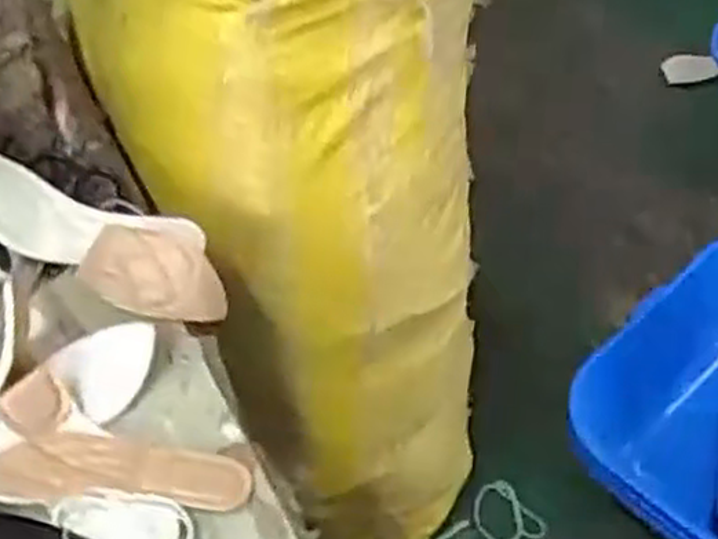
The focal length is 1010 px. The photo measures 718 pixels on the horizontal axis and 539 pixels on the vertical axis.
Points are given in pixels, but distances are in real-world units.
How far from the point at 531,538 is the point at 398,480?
26.6 cm

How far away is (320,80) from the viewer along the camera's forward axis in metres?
0.886

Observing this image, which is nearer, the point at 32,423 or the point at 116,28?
the point at 32,423

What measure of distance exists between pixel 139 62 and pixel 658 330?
830 millimetres

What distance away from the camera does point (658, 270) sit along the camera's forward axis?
1.760 meters

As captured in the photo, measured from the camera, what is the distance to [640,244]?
5.805 ft

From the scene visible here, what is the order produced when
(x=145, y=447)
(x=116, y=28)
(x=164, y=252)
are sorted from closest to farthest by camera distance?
(x=145, y=447) → (x=164, y=252) → (x=116, y=28)

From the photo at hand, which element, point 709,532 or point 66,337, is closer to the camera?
point 66,337

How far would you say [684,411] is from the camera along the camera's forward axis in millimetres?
1411

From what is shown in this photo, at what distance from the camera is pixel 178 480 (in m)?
0.742

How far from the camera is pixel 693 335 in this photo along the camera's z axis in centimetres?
143.3

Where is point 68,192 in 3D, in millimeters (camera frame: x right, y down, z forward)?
(-262, -69, 921)

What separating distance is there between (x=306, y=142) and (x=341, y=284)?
0.523 feet

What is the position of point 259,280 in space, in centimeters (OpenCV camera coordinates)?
(-9.9, 1.1, 101.4)

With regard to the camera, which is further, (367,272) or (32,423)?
(367,272)

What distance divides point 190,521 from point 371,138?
0.381 meters

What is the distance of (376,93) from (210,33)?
154 mm

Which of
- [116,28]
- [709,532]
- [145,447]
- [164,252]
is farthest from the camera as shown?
[709,532]

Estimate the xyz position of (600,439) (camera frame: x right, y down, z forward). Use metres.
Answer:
(0.335, 0.235, 1.385)

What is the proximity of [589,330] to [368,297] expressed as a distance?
73.9cm

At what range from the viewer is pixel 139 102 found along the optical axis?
3.194 feet

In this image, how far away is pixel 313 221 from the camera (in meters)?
0.916

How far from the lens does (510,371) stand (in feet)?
4.987
